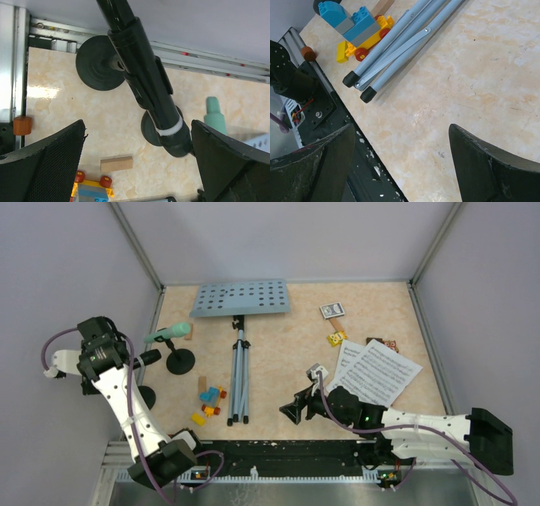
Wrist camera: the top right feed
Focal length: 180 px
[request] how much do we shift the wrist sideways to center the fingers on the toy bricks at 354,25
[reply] 8.9 cm left
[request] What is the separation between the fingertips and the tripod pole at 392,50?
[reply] 19.0 cm
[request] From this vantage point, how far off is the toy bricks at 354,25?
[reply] 32.7 cm
